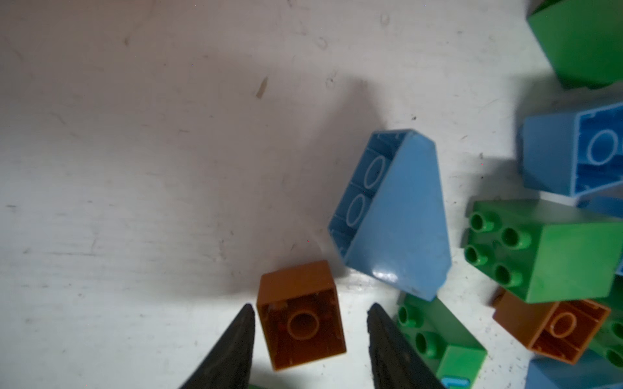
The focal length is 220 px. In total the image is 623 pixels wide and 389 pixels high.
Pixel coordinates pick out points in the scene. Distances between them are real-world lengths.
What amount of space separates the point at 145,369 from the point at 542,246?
0.607 ft

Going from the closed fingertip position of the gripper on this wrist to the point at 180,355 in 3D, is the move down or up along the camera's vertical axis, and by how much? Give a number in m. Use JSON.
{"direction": "down", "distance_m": 0.028}

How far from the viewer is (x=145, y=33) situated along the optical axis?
0.268ft

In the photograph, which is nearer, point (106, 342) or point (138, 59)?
point (138, 59)

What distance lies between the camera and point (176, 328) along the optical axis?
0.354ft

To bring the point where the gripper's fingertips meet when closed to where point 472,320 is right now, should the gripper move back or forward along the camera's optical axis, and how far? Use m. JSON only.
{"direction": "forward", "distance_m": 0.032}

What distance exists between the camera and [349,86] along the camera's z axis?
93 mm

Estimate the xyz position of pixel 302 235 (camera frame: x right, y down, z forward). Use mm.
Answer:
(-4, 20, 105)

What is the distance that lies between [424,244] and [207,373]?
0.08 metres

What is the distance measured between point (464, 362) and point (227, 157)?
127 mm

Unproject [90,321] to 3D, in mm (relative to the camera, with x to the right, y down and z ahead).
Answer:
(-103, 58, 103)

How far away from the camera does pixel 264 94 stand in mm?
90

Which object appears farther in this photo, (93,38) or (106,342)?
(106,342)

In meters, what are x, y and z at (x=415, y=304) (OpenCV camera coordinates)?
(0.053, 0.054, 0.110)

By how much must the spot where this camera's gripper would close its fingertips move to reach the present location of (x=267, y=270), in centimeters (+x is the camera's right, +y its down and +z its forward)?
(-2.0, -1.4, 1.3)

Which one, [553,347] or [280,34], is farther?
[553,347]

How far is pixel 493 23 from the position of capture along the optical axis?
93 mm

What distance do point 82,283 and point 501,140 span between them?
0.666 feet

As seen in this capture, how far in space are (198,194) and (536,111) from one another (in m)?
0.16

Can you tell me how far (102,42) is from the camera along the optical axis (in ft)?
0.27

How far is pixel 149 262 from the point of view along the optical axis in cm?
10.0

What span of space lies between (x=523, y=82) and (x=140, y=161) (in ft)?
0.56

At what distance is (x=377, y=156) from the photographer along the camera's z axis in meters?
0.09

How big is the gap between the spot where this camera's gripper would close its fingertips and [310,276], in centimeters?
1.5

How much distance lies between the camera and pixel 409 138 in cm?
6.9
